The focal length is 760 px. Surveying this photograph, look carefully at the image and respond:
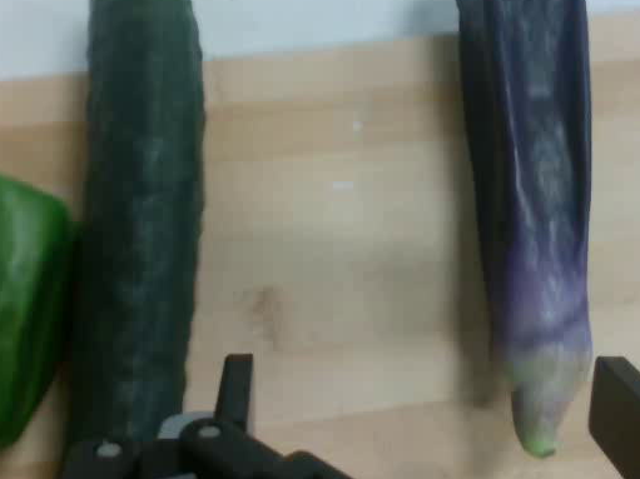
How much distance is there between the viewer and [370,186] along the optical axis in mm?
276

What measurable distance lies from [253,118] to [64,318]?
0.10 meters

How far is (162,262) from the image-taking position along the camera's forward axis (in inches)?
8.71

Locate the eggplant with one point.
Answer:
[531,193]

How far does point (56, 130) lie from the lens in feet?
0.88

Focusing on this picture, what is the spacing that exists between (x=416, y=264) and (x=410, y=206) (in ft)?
0.07

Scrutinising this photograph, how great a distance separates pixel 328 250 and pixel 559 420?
0.09 m

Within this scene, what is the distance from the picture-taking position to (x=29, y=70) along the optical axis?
29.1 cm

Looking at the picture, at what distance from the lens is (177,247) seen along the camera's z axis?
226 millimetres

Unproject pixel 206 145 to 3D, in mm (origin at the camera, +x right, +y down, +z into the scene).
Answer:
(-42, -34, 275)

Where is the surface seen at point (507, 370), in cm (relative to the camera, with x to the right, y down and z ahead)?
(6.0, 4.2, 24.6)

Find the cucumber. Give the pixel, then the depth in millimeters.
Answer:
[143,193], 223 millimeters

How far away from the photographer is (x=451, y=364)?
0.26m

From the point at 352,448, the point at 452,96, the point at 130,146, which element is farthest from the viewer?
the point at 452,96

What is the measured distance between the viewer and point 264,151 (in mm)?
276

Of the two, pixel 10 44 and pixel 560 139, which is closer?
pixel 560 139

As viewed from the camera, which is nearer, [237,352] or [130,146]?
[130,146]

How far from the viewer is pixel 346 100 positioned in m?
0.28

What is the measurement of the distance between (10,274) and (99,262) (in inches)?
1.02
